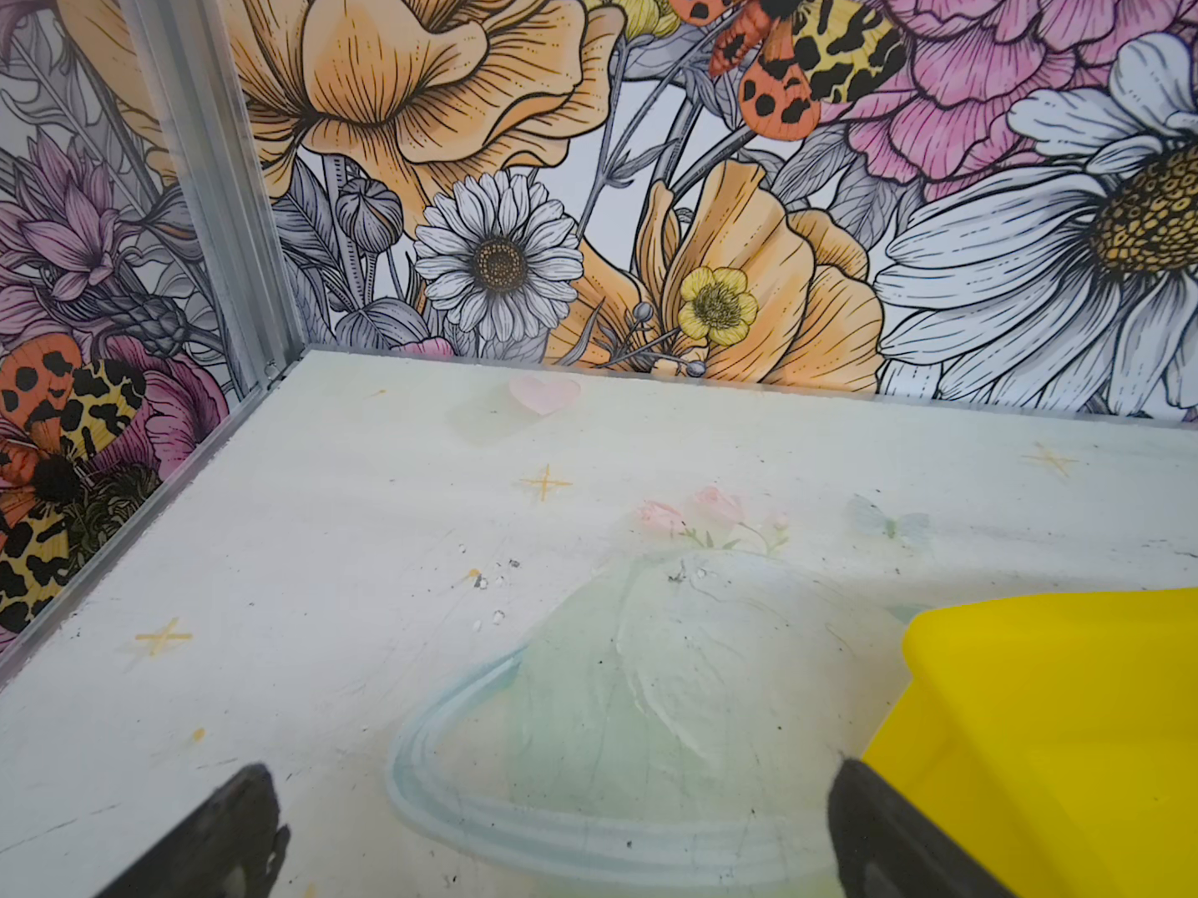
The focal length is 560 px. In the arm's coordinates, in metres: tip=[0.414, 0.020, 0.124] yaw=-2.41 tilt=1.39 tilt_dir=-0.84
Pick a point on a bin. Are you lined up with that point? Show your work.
Bin: pixel (1128, 689)
Going straight down, the gripper lands: below the picture
Gap right in the picture ≈ 0.202 m
Gap up in the picture ≈ 0.068 m
Picture right, in the arm's axes = (cos(yaw), sin(yaw)) = (cos(-2.41), sin(-2.41)) = (-0.744, -0.668)
Picture up, in the arm's axes = (-sin(yaw), cos(yaw)) = (0.668, -0.744)
Move = gap right × picture right + gap up × picture up = 0.202 × (-0.744, -0.668) + 0.068 × (0.668, -0.744) = (-0.105, -0.186) m
Target = tip + move = (0.414, 0.020) + (-0.105, -0.186) = (0.309, -0.166) m
Length of the move = √((-0.105)² + (-0.186)²) = 0.214 m
Lined up (within 0.02 m)? 0.214 ≥ 0.02, so no
